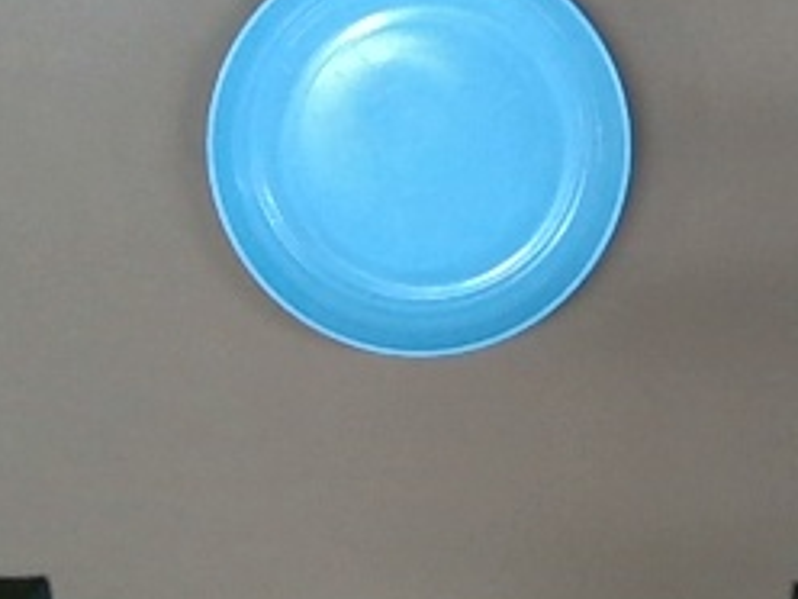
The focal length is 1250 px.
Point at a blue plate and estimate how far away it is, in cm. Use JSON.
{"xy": [419, 123], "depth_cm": 60.7}
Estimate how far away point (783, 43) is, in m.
0.61
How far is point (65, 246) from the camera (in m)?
0.61
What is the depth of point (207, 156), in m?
0.58
